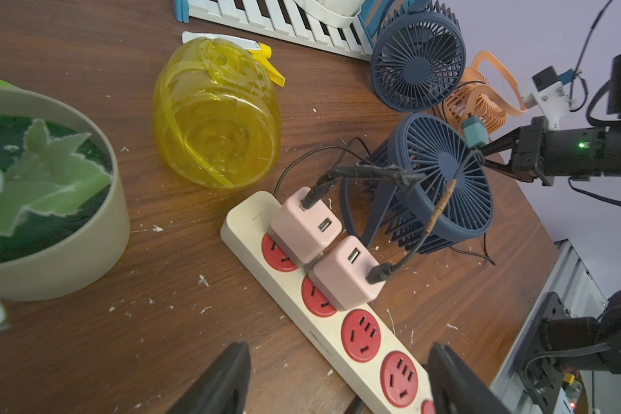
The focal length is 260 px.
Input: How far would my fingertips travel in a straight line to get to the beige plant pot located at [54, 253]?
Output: 13.2 centimetres
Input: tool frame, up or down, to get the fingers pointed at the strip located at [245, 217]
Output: down
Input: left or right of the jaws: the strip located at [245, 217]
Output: left
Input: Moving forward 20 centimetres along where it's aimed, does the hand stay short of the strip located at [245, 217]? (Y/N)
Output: N
